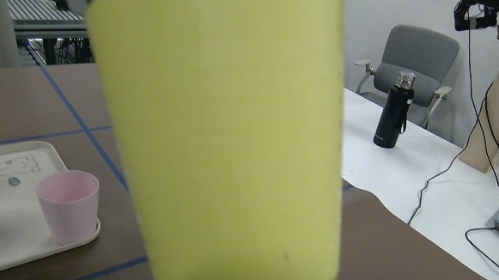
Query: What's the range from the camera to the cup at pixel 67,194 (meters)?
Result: It's about 0.562 m away.
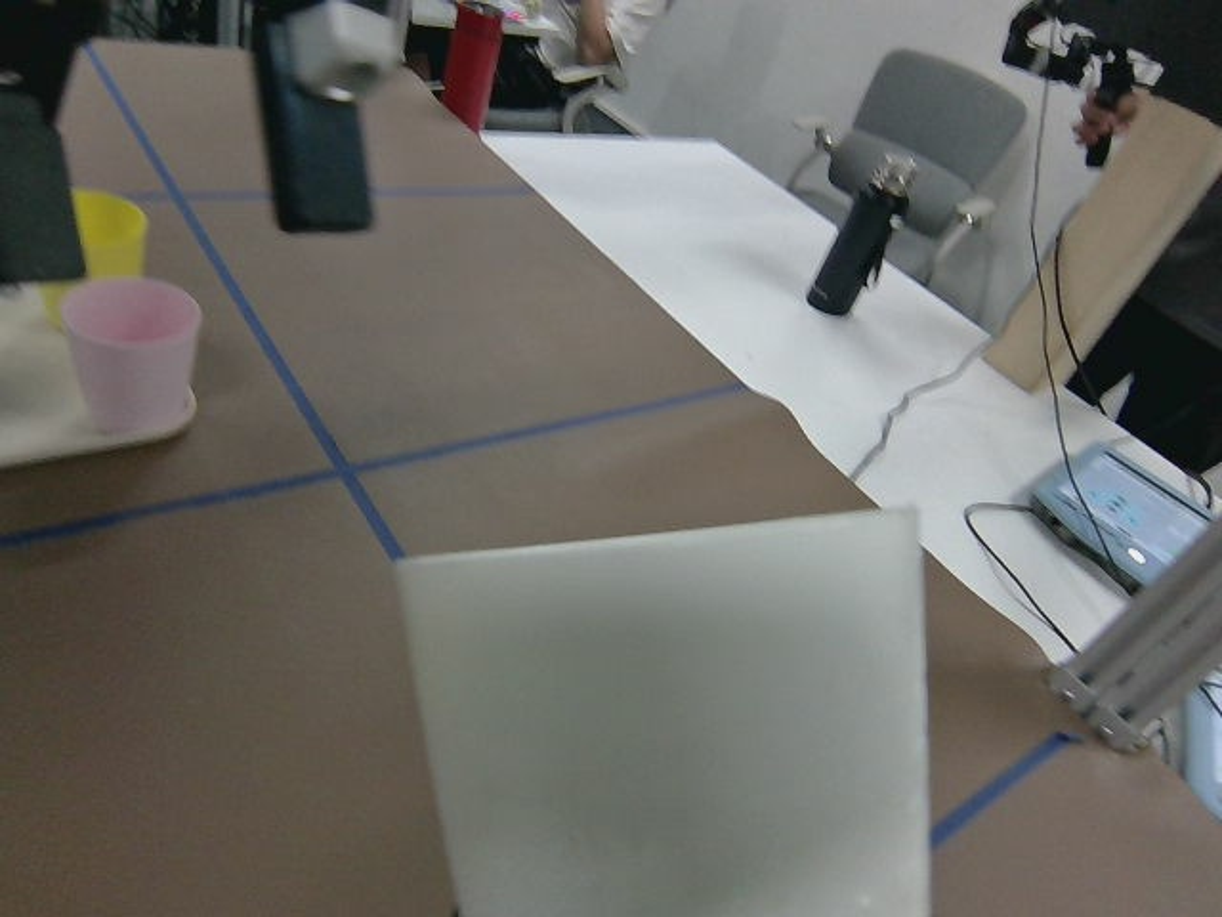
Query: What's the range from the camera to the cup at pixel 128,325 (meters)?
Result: It's about 0.575 m away.
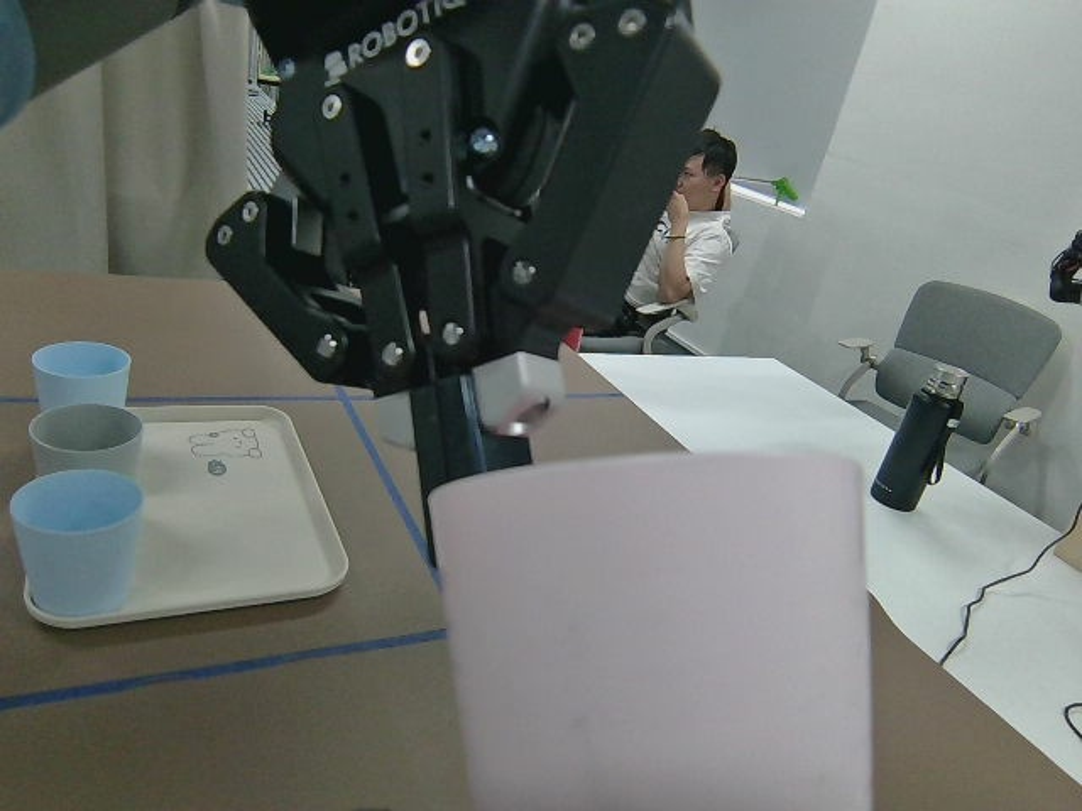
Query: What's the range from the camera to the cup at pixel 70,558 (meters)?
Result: It's about 0.501 m away.
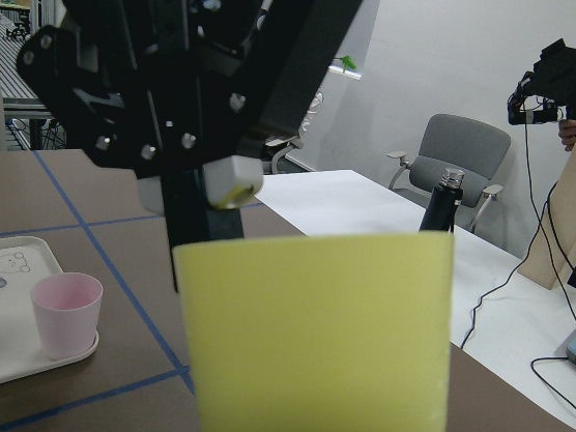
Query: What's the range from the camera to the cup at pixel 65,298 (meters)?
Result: It's about 0.581 m away.
